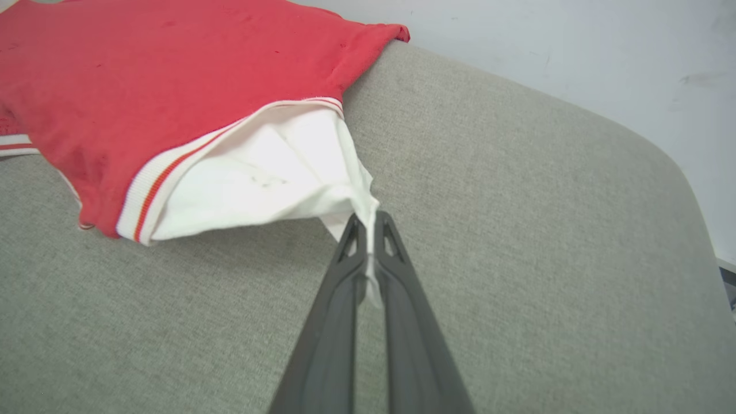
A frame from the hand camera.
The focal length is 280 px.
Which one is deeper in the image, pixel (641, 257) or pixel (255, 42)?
I'd go with pixel (255, 42).

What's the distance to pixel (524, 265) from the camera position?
19.4 cm, roughly.

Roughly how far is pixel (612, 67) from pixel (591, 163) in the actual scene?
That's roughly 27.1 cm.

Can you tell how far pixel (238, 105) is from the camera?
I'd say 21.3 cm.

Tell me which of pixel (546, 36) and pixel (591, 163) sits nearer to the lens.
I'd say pixel (591, 163).

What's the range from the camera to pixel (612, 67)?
Maybe 40.9 cm.

